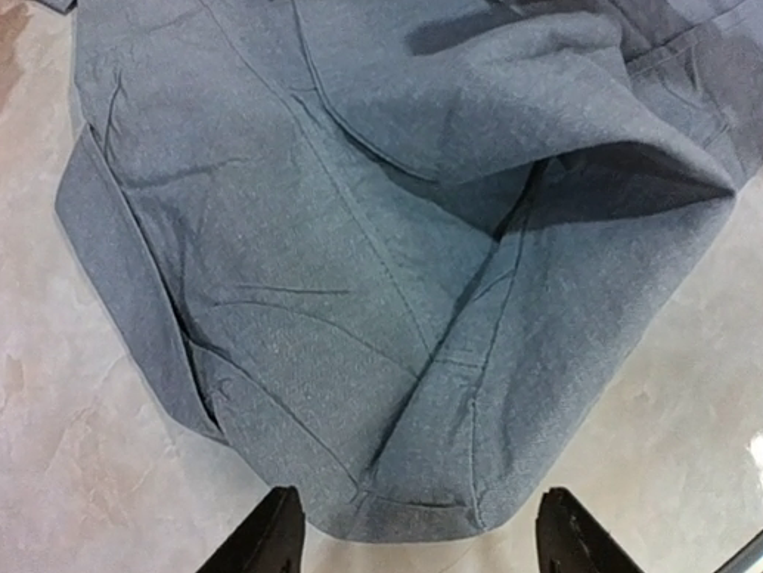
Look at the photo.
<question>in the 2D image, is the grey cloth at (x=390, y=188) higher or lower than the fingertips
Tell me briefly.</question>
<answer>The grey cloth at (x=390, y=188) is higher in the 2D image.</answer>
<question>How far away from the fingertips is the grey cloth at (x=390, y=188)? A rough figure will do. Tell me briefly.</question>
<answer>Close to 14 centimeters.</answer>
